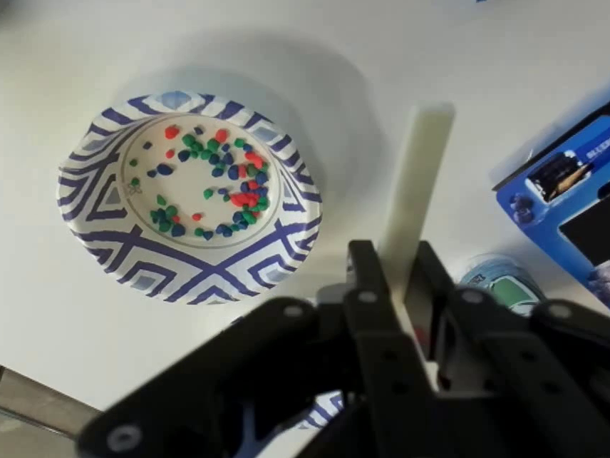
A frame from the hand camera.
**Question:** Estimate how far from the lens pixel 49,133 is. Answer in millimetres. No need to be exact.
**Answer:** 303 mm

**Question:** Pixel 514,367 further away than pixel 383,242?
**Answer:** No

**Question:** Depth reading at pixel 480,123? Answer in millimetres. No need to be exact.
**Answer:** 311 mm

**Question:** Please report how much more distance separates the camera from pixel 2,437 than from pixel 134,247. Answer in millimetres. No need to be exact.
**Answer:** 1590 mm

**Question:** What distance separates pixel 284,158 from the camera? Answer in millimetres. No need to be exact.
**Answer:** 279 mm

